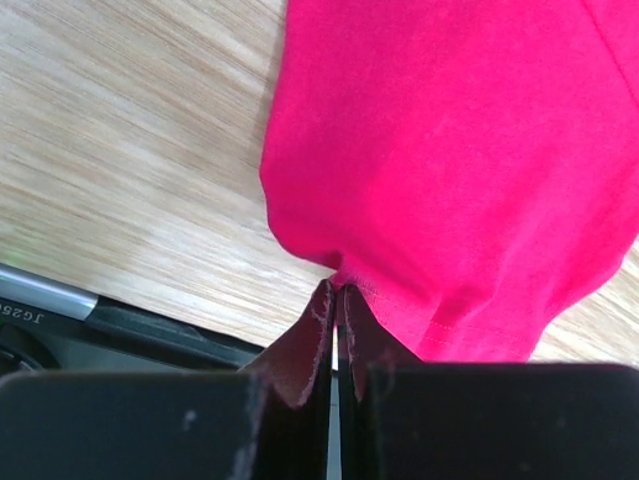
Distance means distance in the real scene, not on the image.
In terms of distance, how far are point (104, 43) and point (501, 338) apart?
0.674ft

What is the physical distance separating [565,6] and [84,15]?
14.9 cm

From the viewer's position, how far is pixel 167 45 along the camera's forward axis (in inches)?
5.45

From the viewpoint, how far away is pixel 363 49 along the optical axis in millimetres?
151

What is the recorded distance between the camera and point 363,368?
0.270ft

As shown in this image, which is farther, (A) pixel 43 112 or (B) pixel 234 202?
(B) pixel 234 202

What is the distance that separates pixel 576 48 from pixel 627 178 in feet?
0.22

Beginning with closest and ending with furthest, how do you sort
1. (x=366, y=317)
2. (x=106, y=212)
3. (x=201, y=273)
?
1. (x=366, y=317)
2. (x=106, y=212)
3. (x=201, y=273)

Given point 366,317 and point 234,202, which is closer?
point 366,317

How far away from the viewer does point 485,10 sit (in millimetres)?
151

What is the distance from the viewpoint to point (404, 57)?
15.4 centimetres

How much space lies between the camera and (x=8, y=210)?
0.512ft

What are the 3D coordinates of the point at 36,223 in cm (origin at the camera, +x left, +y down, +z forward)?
(9.1, -0.5, 16.0)

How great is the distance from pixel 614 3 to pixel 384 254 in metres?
0.12

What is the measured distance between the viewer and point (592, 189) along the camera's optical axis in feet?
0.66

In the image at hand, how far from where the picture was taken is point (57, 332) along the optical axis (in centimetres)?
18.0

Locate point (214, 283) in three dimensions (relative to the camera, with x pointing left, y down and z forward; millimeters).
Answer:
(40, 16, 188)

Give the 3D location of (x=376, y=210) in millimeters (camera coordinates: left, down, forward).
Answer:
(-22, -11, 183)

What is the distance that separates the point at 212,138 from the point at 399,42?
0.219ft

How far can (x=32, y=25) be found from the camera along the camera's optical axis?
0.13m

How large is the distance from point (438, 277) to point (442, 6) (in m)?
0.11

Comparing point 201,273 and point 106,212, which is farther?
point 201,273

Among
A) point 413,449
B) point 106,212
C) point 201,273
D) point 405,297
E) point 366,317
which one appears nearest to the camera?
point 413,449
